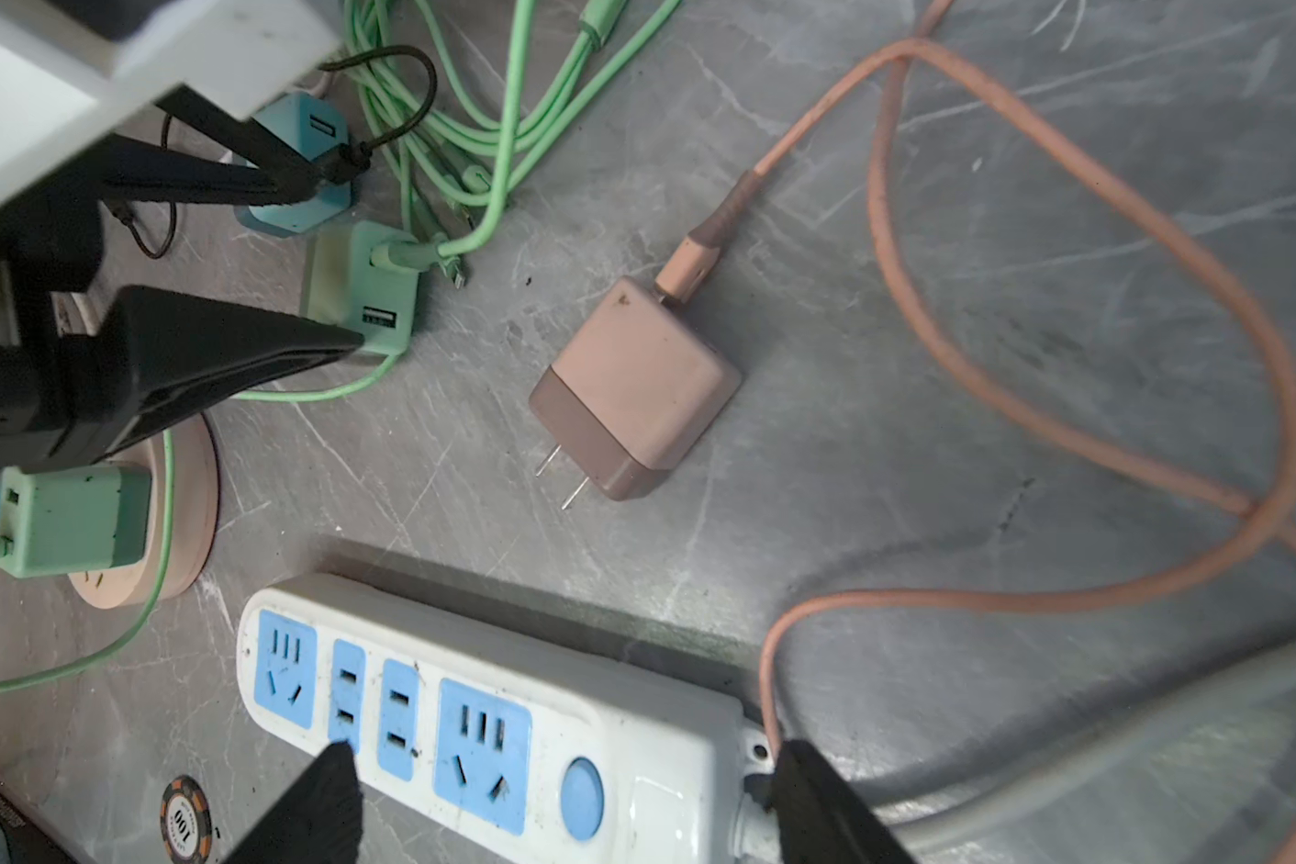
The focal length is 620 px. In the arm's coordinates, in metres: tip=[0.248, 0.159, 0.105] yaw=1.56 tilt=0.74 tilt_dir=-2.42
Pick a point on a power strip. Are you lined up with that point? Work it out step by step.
Power strip: at (577, 760)
Where the gripper would land, going straight down: (730, 626)
Gap right in the picture: about -0.034 m
Gap up in the picture: about -0.032 m
Picture right, in the arm's axes = (cos(yaw), sin(yaw)) = (cos(1.56), sin(1.56)) = (0.011, 1.000)
Picture up, in the arm's axes = (-sin(yaw), cos(yaw)) = (-1.000, 0.011)
Move = gap right * picture right + gap up * picture up = -0.034 * (0.011, 1.000) + (-0.032) * (-1.000, 0.011) = (0.032, -0.034) m
New position = tip + move = (0.248, 0.159) + (0.032, -0.034) = (0.280, 0.125) m
Length of the move = sqrt(0.032^2 + (-0.034)^2) = 0.047 m
Lined up (within 0.02 m)? 0.047 >= 0.02, so no
